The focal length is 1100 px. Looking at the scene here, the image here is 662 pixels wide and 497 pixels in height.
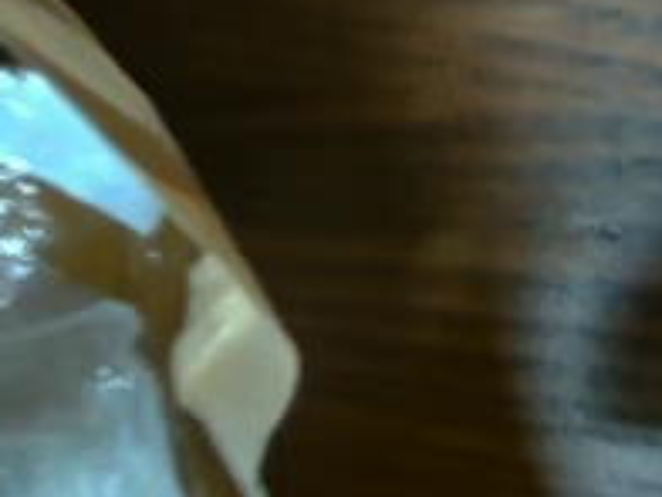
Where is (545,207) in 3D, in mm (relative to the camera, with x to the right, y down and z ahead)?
(19, -4, 102)

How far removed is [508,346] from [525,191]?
0.017 metres

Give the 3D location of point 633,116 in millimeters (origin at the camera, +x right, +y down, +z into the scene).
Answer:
(25, -11, 95)

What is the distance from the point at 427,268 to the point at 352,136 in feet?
0.050

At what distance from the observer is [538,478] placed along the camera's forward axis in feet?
0.385

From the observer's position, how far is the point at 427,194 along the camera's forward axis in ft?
0.347

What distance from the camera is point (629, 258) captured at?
101 mm

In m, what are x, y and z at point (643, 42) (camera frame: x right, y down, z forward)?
(0.025, -0.017, 0.092)

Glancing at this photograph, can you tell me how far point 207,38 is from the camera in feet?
0.348

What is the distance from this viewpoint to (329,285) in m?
0.115

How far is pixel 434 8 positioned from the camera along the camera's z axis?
0.317 ft

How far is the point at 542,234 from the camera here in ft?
0.339

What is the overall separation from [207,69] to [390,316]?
0.031 meters

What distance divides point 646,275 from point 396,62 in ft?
0.095

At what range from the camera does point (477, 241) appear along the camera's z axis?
0.106 meters

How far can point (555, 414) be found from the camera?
4.42 inches
